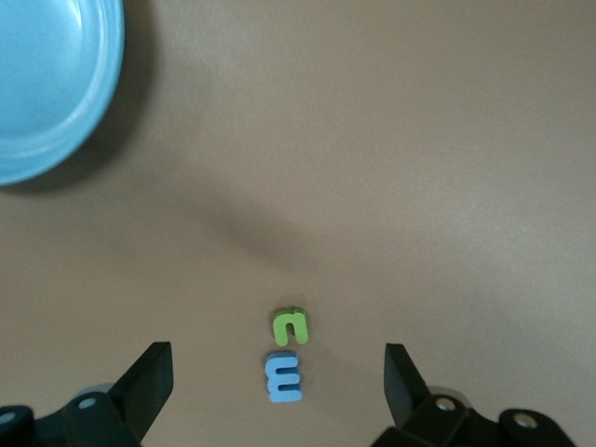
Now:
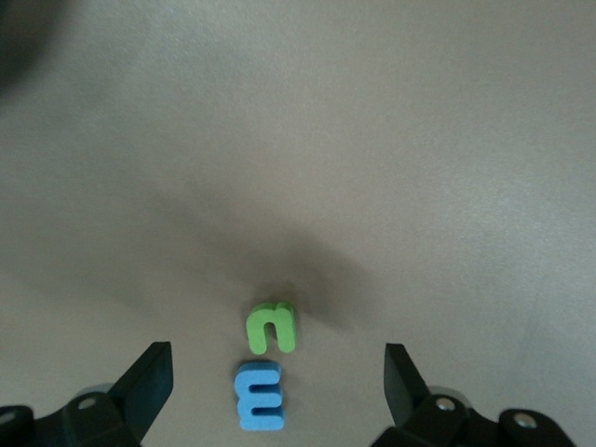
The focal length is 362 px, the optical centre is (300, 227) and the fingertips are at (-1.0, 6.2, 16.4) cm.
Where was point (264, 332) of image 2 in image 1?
[286, 330]
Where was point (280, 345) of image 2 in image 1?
[297, 339]
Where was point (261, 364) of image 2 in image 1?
[284, 353]
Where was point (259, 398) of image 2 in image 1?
[283, 377]
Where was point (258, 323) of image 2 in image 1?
[281, 324]
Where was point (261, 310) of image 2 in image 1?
[283, 314]
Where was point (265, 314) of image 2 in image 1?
[286, 317]
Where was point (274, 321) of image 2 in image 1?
[292, 322]
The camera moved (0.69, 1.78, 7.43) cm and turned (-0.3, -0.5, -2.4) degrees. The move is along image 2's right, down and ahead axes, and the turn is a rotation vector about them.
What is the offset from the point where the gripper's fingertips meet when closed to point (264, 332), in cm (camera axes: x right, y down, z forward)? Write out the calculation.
In image 1: (286, 330)
Lens distortion: small
With the camera's turn undone = (286, 330) rotated by (0.3, 0.5, 2.4) degrees = (285, 327)
Shift in x = 285 - 264 = 21 px
Pixels from centre = 285 - 300 = -15 px
Depth = (focal length * move right - pixels from centre * move ahead) / shift = (362 * 0.69 - (-15) * 7.43) / 21 = (249.78 - (-111.45)) / 21 = 361.23 / 21 = 17.2 cm
Right of the camera = (x - centre x) * depth / focal length = (264 - 300) * 17.2 / 362 = -1.7 cm
Down from the camera = (y - centre y) * depth / focal length = (332 - 227) * 17.2 / 362 = 5.0 cm
From the fingertips = (right, down, depth) - fingertips = (-1.7, 5.0, 17.2) - (-1.0, 6.2, 16.4) = (-0.7, -1.2, 0.8) cm
Would the fingertips close on that exact spot? maybe
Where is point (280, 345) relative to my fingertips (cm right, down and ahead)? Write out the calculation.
In image 1: (297, 339)
Lens distortion: small, but the shift is too small to rely on once the turn is undone
Depth ~ 17.8 cm
Right of the camera = (x - centre x) * depth / focal length = (280 - 300) * 17.8 / 362 = -1.0 cm
Down from the camera = (y - centre y) * depth / focal length = (345 - 227) * 17.8 / 362 = 5.8 cm
From the fingertips = (right, down, depth) - fingertips = (-1.0, 5.8, 17.8) - (-1.0, 6.2, 16.4) = (0.0, -0.4, 1.4) cm
Would the fingertips close on that exact spot? maybe
